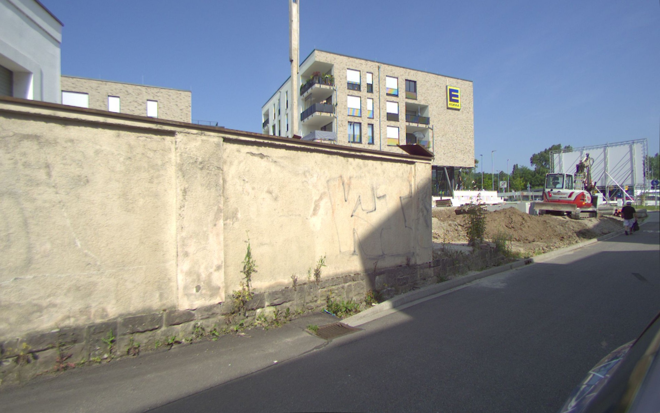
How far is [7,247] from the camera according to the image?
3040 mm

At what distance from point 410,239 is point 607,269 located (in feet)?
17.9

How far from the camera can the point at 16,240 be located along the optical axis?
3.07m

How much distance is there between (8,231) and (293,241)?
308 centimetres

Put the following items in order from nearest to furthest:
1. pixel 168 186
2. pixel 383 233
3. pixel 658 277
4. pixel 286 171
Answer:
pixel 168 186, pixel 286 171, pixel 383 233, pixel 658 277

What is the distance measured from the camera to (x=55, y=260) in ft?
10.6

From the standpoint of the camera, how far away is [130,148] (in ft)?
12.1

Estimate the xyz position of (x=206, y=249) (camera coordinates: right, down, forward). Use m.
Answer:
(-1.44, 0.55, 4.11)

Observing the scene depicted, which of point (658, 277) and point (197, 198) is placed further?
point (658, 277)

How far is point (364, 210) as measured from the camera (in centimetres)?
595

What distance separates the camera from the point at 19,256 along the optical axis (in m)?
3.09

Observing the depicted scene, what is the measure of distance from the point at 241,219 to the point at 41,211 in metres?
2.03

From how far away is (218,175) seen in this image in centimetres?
422

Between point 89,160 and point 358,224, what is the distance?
3867 millimetres

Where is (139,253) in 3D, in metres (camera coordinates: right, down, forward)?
(-2.02, 0.53, 3.69)

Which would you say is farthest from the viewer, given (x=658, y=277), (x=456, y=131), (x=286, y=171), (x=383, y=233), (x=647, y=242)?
(x=456, y=131)

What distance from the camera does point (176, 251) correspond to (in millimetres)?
3945

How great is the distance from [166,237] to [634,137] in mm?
34398

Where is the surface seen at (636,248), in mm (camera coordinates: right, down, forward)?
(10775, 1536, 11838)

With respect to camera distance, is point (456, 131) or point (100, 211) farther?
point (456, 131)

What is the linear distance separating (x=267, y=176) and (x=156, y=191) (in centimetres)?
143

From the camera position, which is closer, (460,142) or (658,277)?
(658,277)

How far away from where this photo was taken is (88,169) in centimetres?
345
